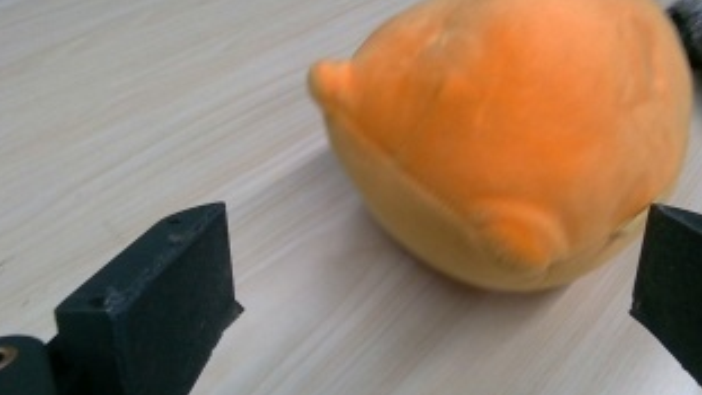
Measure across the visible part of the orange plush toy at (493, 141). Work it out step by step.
Physical span ≈ 12.0 cm
Opposite edges: (375, 213), (674, 32)
Span in pixels = sqrt((674 - 375)^2 + (213 - 32)^2) = 350 px
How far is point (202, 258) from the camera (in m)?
0.08
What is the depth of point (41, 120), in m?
0.27
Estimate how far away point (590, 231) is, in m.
0.15
